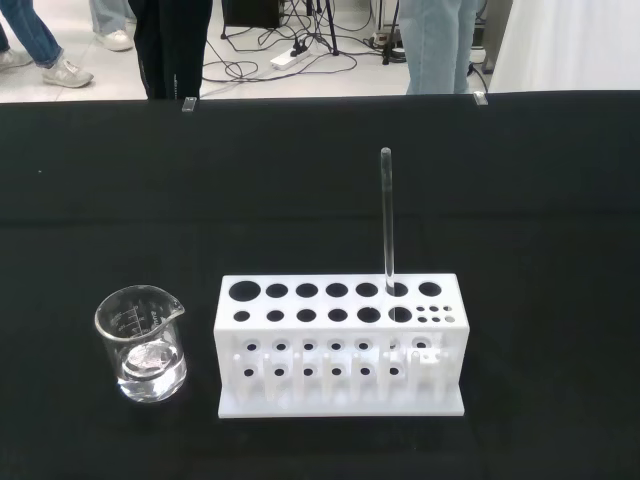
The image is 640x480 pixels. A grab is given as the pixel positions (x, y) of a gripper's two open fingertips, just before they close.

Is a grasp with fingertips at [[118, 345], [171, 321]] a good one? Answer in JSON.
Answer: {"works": false, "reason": "too_narrow"}

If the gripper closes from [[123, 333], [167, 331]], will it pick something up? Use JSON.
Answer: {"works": false, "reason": "too_narrow"}

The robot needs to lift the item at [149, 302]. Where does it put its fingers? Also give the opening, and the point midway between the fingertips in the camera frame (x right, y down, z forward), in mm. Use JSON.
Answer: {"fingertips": [[93, 347], [193, 316]], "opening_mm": 90, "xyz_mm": [-164, 83, 565]}

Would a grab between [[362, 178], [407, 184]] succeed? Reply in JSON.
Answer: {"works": true}

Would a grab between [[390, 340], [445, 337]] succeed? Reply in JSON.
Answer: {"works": false, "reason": "too_narrow"}

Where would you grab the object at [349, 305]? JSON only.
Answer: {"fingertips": [[377, 169], [380, 196]]}

